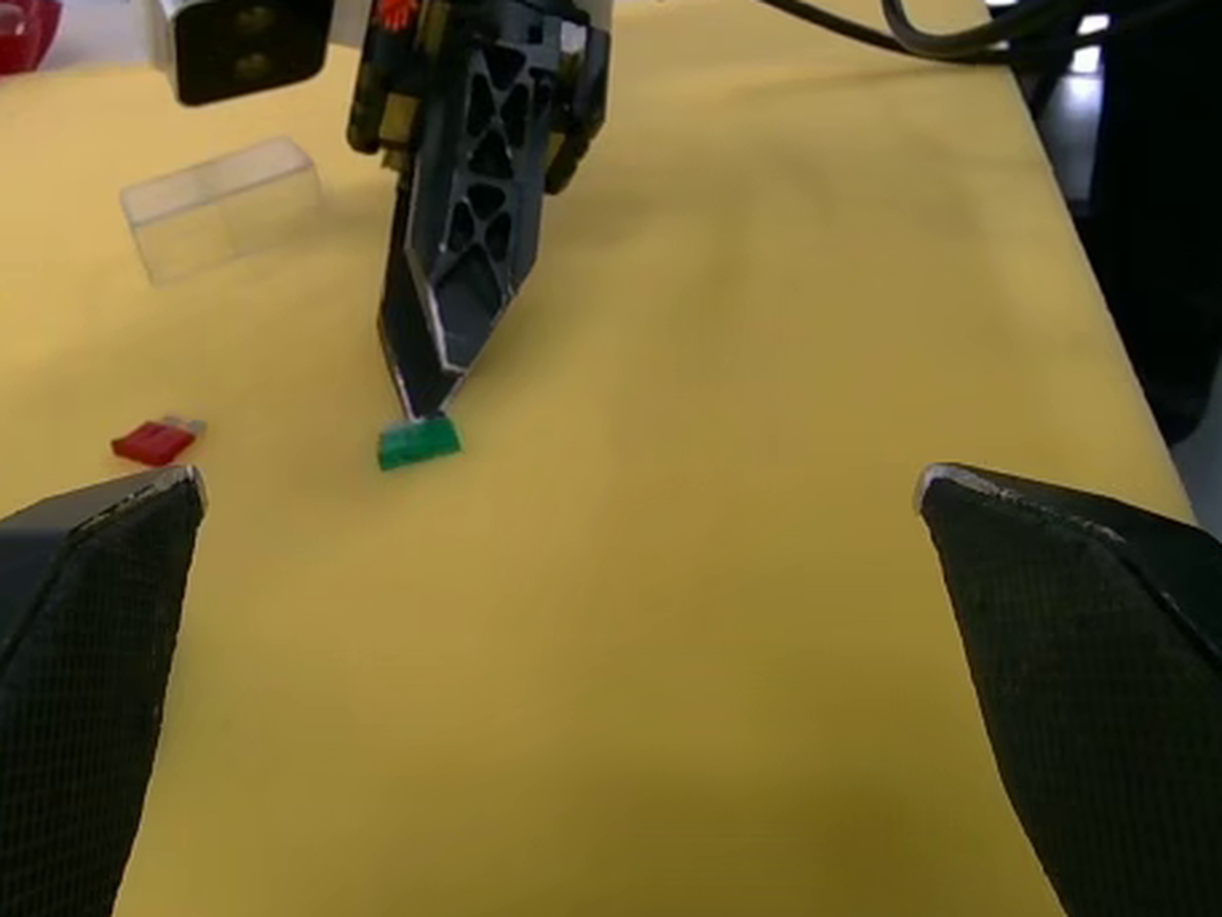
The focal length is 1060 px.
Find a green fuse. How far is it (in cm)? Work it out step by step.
Position in the image: (405, 445)
Opposite edges: (378, 451), (456, 431)
Size in the image = √((456 - 378)² + (451 - 431)²) = 81 px
Real size ≈ 1.8 cm
Depth = focal length · real size / size in the image = 1060 · 1.8 / 81 = 23.6 cm
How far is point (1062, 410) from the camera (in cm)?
20.8
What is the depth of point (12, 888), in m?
0.06
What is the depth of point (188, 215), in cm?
35.0
